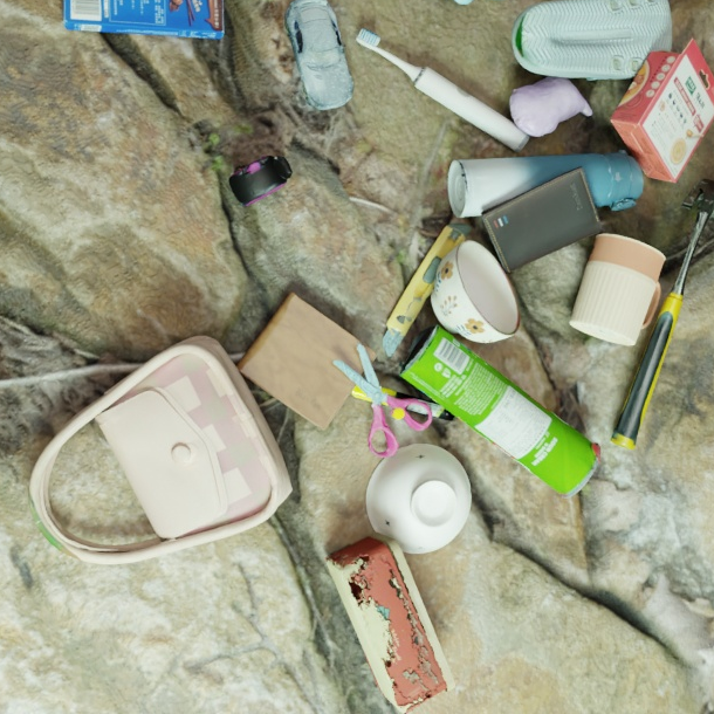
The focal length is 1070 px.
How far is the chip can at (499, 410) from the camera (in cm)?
116.5
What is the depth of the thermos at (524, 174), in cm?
120.5
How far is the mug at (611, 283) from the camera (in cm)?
122.3
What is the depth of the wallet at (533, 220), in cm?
118.2
